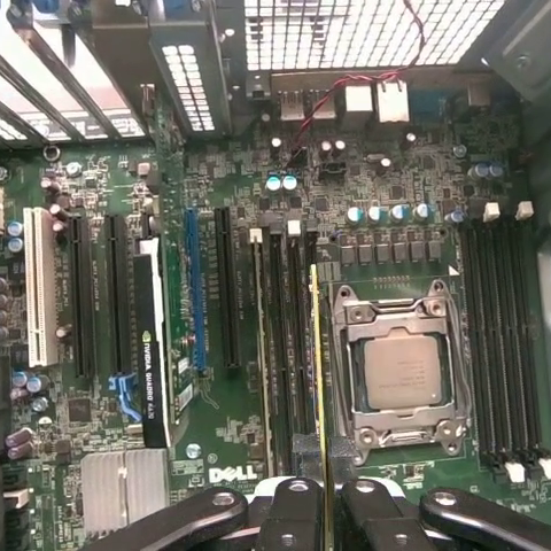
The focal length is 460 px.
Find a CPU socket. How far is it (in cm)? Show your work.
Pixel: (400, 358)
Edge pixels: (393, 300), (407, 445)
Span in the image = √((407 - 393)² + (445 - 300)²) = 146 px
Physical span ≈ 8.3 cm
Distance = focal length × physical span / span in the image = 460 × 8.3 / 146 = 26.2 cm
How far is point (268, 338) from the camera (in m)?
0.259
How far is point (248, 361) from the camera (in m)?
0.260
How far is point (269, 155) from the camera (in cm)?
26.8
